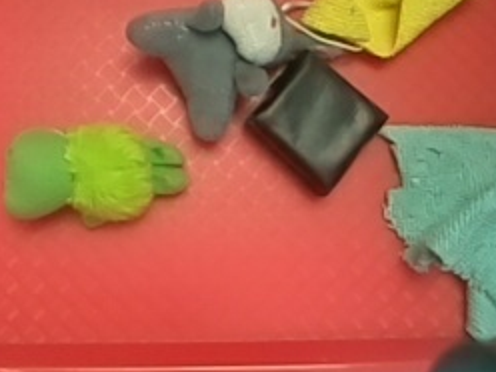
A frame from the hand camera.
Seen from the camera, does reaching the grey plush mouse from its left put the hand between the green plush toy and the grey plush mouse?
Yes.
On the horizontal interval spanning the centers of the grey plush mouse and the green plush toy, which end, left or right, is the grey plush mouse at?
Right.
